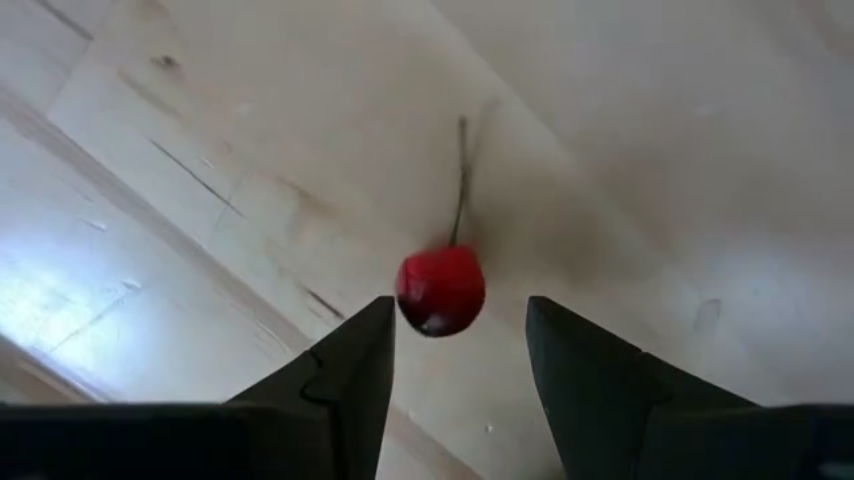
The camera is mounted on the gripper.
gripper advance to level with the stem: 15 millimeters
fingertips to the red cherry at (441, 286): 7 millimeters left; 10 millimeters up; 1 millimeter back
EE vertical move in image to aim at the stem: up
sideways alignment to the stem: 2 millimeters left
